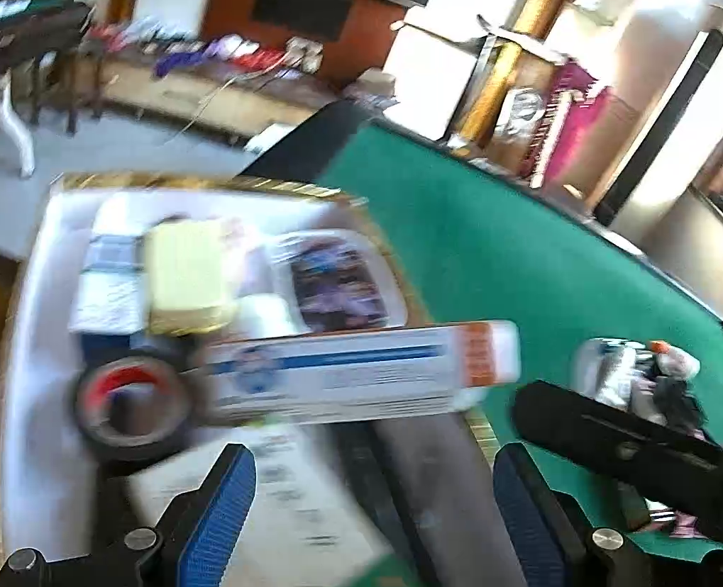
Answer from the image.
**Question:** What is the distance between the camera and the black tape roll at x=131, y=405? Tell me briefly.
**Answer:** It's roughly 16.6 cm from the lens.

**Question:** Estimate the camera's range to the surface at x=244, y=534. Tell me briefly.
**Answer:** Estimated at 13.2 cm.

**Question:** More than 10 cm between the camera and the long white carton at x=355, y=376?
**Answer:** yes

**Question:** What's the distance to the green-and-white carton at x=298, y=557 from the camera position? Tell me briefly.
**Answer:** Roughly 13.1 cm.

